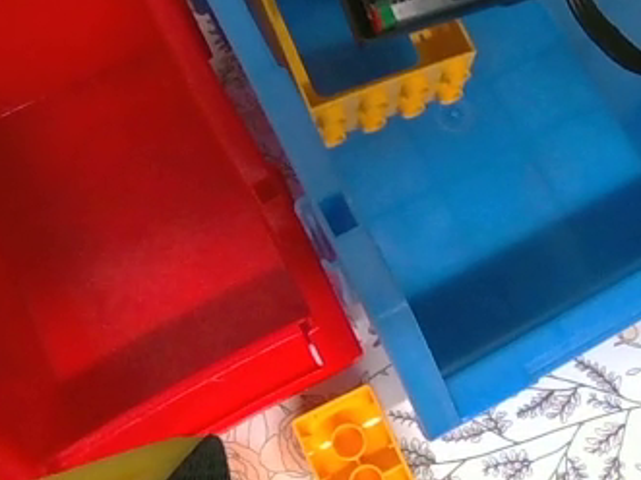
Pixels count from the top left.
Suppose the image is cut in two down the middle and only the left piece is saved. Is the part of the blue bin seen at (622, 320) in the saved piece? No
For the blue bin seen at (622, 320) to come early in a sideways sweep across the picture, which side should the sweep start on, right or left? Right
